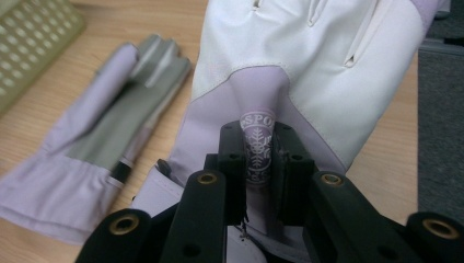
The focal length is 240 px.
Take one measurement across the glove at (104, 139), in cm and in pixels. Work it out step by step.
Actual size ≈ 21.7 cm
Edge pixels: (27, 227), (178, 57)
Size in pixels = √((178 − 27)² + (227 − 57)²) = 227 px
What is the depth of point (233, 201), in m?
0.079
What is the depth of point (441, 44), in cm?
101.0
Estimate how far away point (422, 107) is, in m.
0.884
